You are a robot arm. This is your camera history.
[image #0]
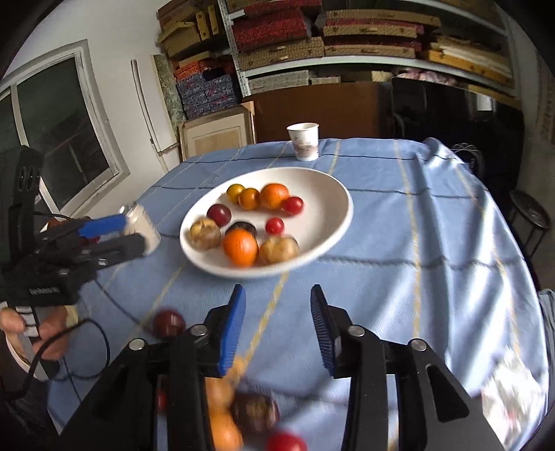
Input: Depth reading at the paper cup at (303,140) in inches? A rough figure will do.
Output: 18 inches
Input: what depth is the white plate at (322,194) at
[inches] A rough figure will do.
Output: 13 inches
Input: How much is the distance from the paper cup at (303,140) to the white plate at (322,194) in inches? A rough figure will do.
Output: 8 inches
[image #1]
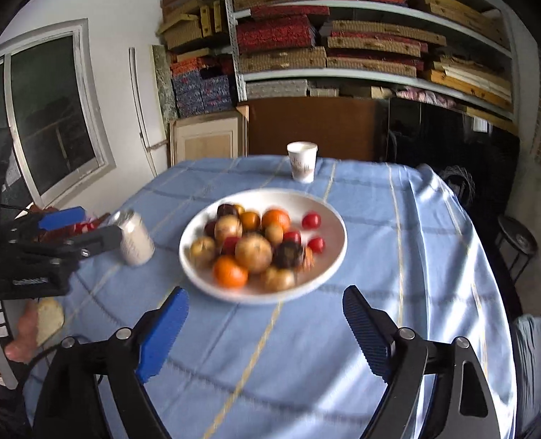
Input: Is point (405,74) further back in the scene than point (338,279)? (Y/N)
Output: Y
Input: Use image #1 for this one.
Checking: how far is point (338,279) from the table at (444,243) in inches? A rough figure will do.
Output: 9 inches
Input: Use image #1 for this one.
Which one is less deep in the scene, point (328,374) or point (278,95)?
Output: point (328,374)
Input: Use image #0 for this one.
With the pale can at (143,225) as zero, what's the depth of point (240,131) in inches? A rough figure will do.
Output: 38 inches
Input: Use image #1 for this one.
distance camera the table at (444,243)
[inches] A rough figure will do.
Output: 12 inches
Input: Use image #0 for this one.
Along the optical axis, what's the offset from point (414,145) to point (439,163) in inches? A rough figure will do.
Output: -4 inches
